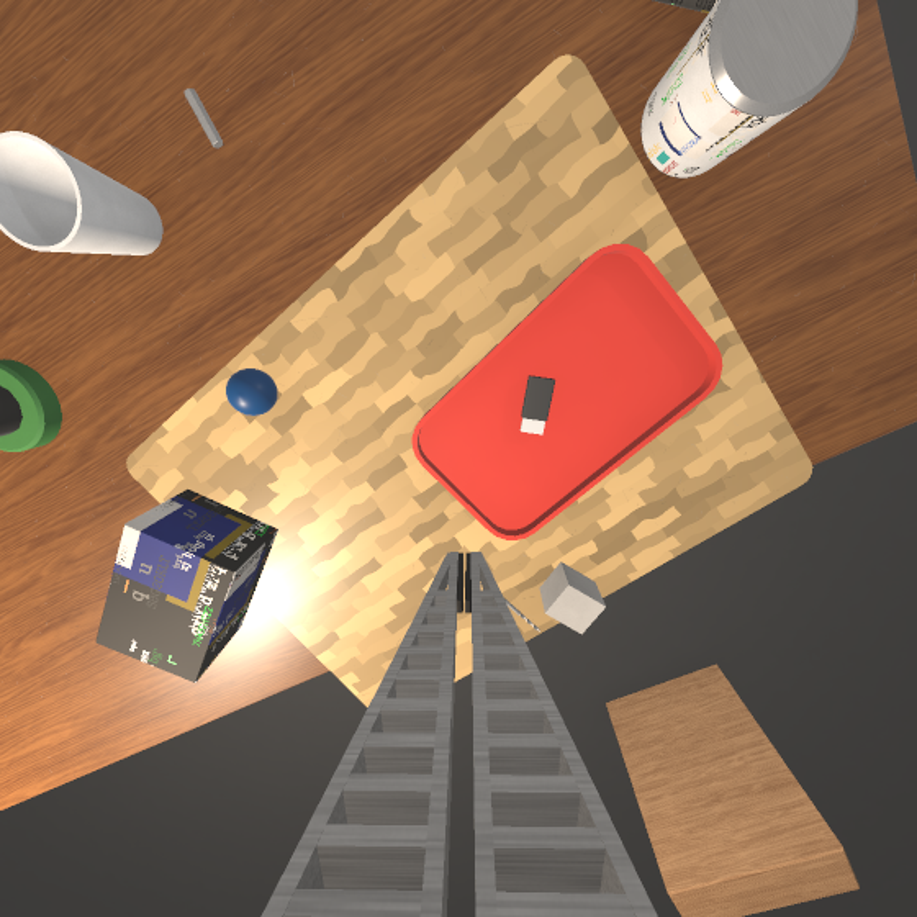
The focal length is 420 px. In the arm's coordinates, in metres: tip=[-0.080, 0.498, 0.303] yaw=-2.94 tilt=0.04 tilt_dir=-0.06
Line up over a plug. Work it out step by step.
Plug: at (536, 403)
Spot straight below the gripper: (475, 423)
Offset right in the image: about 0.055 m
Offset up in the image: about 0.021 m
Image right, in the arm's axes = (cos(yaw), sin(yaw)) = (cos(-2.94), sin(-2.94)) = (-0.980, -0.200)
Image up, in the arm's axes = (-sin(yaw), cos(yaw)) = (0.200, -0.980)
Move = offset right * image right + offset up * image up = 0.055 * (-0.980, -0.200) + 0.021 * (0.200, -0.980) = (-0.050, -0.032) m
New position = tip + move = (-0.080, 0.498) + (-0.050, -0.032) = (-0.130, 0.466) m
Length of the move = sqrt((-0.050)^2 + (-0.032)^2) = 0.059 m
Lined up already (within 0.02 m)? 0.059 >= 0.02, so no
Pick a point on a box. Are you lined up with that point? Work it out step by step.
Box: at (184, 583)
Spot straight below the gripper: (475, 423)
Offset right in the image: about -0.261 m
Offset up in the image: about -0.128 m
Image right, in the arm's axes = (cos(yaw), sin(yaw)) = (cos(-2.94), sin(-2.94)) = (-0.980, -0.200)
Image up, in the arm's axes = (-sin(yaw), cos(yaw)) = (0.200, -0.980)
Move = offset right * image right + offset up * image up = -0.261 * (-0.980, -0.200) + (-0.128) * (0.200, -0.980) = (0.230, 0.178) m
New position = tip + move = (-0.080, 0.498) + (0.230, 0.178) = (0.150, 0.676) m
Length of the move = sqrt(0.230^2 + 0.178^2) = 0.291 m
Lined up (within 0.02 m)? 0.291 >= 0.02, so no
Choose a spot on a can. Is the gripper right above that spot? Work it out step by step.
Can: at (742, 77)
Spot straight below the gripper: (475, 423)
Offset right in the image: about 0.146 m
Offset up in the image: about 0.214 m
Image right, in the arm's axes = (cos(yaw), sin(yaw)) = (cos(-2.94), sin(-2.94)) = (-0.980, -0.200)
Image up, in the arm's axes = (-sin(yaw), cos(yaw)) = (0.200, -0.980)
Move = offset right * image right + offset up * image up = 0.146 * (-0.980, -0.200) + 0.214 * (0.200, -0.980) = (-0.100, -0.239) m
New position = tip + move = (-0.080, 0.498) + (-0.100, -0.239) = (-0.180, 0.259) m
Length of the move = sqrt((-0.100)^2 + (-0.239)^2) = 0.259 m
Lined up (within 0.02 m)? 0.259 >= 0.02, so no
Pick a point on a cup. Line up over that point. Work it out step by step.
Cup: at (53, 203)
Spot straight below the gripper: (475, 423)
Offset right in the image: about -0.324 m
Offset up in the image: about 0.184 m
Image right, in the arm's axes = (cos(yaw), sin(yaw)) = (cos(-2.94), sin(-2.94)) = (-0.980, -0.200)
Image up, in the arm's axes = (-sin(yaw), cos(yaw)) = (0.200, -0.980)
Move = offset right * image right + offset up * image up = -0.324 * (-0.980, -0.200) + 0.184 * (0.200, -0.980) = (0.354, -0.116) m
New position = tip + move = (-0.080, 0.498) + (0.354, -0.116) = (0.274, 0.382) m
Length of the move = sqrt(0.354^2 + (-0.116)^2) = 0.373 m
Lined up already (within 0.02 m)? 0.373 >= 0.02, so no
